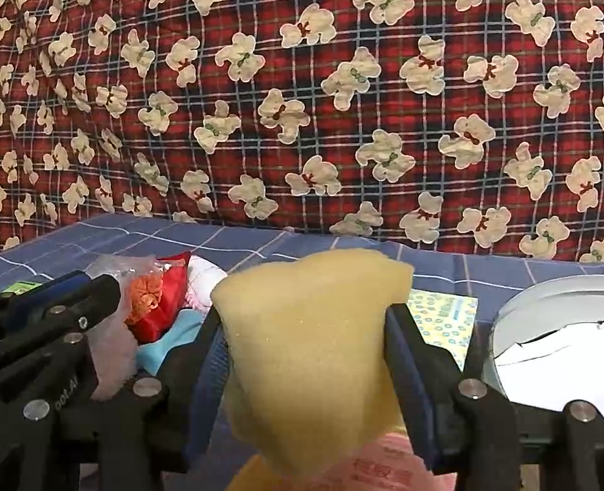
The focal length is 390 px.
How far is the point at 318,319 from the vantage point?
4.34 inches

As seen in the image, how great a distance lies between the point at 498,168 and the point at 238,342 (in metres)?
0.47

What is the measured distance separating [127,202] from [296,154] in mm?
358

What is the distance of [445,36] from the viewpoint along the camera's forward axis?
0.41 metres

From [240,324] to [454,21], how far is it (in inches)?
18.32

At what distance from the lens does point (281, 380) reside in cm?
10.5

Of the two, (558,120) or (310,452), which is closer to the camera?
(310,452)

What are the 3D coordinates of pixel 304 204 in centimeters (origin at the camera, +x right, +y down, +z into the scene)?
(0.4, -5.8, 54.9)

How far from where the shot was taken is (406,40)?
16.59 inches

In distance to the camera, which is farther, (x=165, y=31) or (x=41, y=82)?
(x=41, y=82)

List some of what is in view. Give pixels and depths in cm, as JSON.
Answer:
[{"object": "pale yellow foam sponge block", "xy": [315, 340], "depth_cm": 10.8}, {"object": "blue checked tablecloth", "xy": [523, 270], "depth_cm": 44.6}, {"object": "pink label", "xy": [409, 476], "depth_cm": 13.2}]

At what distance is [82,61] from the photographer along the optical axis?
560 millimetres

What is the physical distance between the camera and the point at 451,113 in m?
0.45

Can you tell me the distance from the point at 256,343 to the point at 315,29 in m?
0.46

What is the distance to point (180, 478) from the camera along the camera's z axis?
0.593ft

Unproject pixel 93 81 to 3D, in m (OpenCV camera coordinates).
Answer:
(-0.370, -0.279, 0.565)

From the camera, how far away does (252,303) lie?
0.11 metres

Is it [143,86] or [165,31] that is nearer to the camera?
[165,31]
